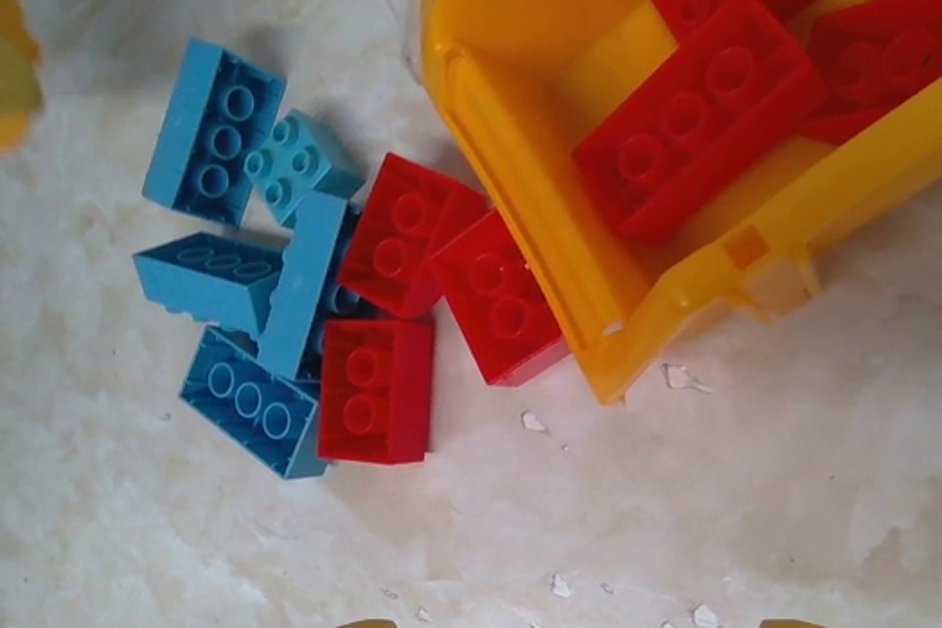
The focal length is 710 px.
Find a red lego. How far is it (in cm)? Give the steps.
Location: (419, 207)
Edge pixels: (375, 305), (441, 175)
Span in pixels = √((441 - 375)² + (305 - 175)²) = 146 px
Actual span ≈ 4.8 cm
Depth = focal length × actual span / span in pixels = 710 × 4.8 / 146 = 23.3 cm
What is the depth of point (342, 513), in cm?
26.7
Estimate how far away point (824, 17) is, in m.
0.191
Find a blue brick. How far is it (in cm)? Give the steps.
Location: (223, 101)
Edge pixels: (189, 212), (239, 58)
Span in pixels = √((239 - 189)² + (212 - 58)²) = 162 px
Actual span ≈ 6.2 cm
Depth = focal length × actual span / span in pixels = 710 × 6.2 / 162 = 27.2 cm
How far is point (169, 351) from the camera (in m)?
0.309
